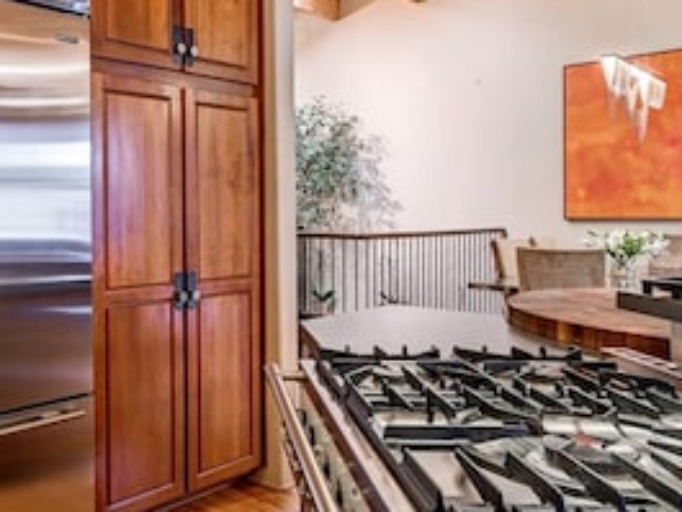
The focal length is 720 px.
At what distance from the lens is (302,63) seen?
280 inches

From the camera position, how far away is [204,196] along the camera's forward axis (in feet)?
9.31

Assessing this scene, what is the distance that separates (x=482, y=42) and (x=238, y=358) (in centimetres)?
402

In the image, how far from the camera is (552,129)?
5.82 m

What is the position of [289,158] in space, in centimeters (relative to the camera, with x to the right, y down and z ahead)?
(-24, -44, 320)

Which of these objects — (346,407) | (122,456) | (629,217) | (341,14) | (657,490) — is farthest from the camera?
(341,14)

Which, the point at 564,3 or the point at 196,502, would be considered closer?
the point at 196,502

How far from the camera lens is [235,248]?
301 cm

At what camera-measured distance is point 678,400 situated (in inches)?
47.9

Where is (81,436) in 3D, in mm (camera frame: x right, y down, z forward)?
(-865, 595, 2334)

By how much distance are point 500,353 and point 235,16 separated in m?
2.00

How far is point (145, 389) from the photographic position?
8.57 ft

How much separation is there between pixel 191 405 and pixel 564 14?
14.2 feet

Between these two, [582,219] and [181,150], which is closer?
[181,150]

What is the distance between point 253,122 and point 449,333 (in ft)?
5.44

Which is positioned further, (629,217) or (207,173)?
(629,217)

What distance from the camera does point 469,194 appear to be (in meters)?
6.28

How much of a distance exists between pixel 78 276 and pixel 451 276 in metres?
4.33

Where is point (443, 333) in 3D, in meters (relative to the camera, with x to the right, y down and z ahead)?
(0.20, 0.16, 1.71)

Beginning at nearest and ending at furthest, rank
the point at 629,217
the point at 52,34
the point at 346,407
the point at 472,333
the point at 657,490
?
the point at 657,490 → the point at 346,407 → the point at 472,333 → the point at 52,34 → the point at 629,217

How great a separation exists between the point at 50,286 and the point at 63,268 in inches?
2.9

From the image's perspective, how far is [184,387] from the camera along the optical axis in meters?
2.78

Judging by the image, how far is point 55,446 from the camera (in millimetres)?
2244
